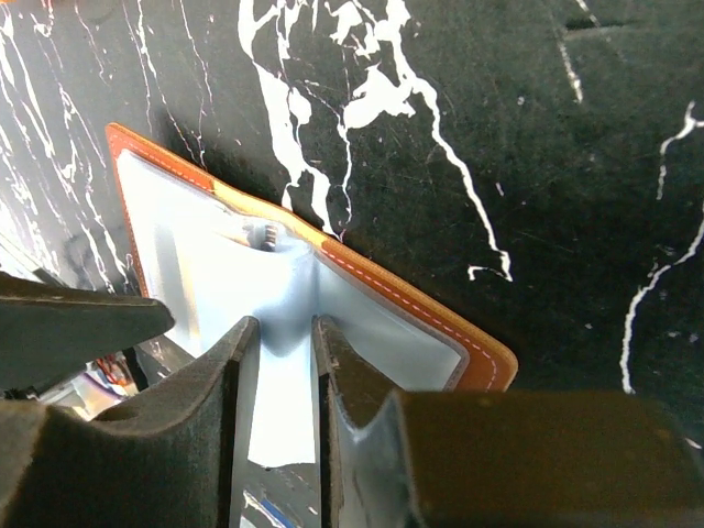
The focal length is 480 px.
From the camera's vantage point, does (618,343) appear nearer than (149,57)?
Yes

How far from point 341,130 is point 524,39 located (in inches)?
1.79

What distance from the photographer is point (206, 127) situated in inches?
5.85

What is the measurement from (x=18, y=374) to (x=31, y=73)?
0.153m

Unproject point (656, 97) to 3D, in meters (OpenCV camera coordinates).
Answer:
(0.044, -0.024, 0.073)

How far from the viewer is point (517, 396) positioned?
35mm

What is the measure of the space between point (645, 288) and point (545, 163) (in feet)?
0.090

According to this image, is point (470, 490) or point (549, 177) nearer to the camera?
point (470, 490)

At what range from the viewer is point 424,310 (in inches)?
4.77

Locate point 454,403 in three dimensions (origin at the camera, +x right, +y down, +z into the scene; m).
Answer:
(0.007, 0.010, 0.035)

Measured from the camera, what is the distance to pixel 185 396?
8.0 centimetres

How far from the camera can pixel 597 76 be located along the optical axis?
0.251 ft

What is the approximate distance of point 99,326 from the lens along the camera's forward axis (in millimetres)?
164

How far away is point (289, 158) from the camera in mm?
130

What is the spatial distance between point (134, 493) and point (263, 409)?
4.92 inches

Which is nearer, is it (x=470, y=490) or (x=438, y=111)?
(x=470, y=490)

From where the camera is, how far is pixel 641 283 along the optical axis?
0.087m
